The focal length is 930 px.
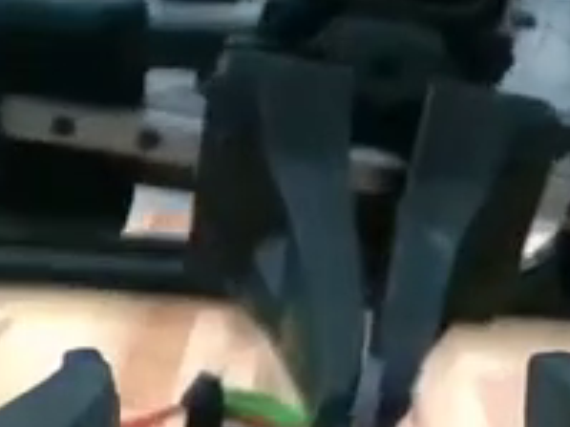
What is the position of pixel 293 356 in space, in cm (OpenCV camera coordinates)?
(0.1, 2.5, 16.5)

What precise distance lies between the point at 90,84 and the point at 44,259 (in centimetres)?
46.8

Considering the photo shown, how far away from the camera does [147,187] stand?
222 millimetres

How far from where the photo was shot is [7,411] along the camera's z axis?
0.087m

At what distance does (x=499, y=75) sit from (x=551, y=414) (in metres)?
0.134

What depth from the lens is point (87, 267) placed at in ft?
2.132

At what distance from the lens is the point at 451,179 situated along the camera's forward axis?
0.611ft

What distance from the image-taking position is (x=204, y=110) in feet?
0.645

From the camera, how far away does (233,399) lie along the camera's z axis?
50.3 cm

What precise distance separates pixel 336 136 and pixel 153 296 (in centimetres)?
47.2

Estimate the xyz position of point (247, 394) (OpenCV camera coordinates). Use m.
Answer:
(-0.021, 0.101, 0.516)

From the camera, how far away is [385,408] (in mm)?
148

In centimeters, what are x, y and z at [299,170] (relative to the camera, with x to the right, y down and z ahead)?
(0.2, -0.8, 18.1)

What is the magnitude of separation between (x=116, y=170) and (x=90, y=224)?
17 millimetres

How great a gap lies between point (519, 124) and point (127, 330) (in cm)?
43.7

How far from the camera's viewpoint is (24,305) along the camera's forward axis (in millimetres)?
619

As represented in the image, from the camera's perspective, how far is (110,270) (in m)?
0.649

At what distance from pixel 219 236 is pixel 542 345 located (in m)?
0.450
